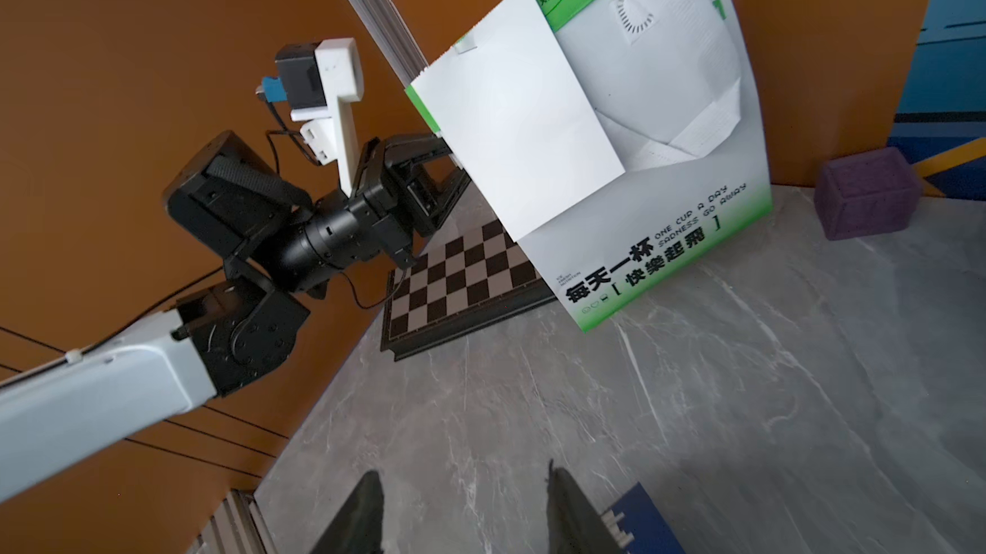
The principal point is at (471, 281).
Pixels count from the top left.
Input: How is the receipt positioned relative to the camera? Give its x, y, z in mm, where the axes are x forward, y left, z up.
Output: (254, -33, 97)
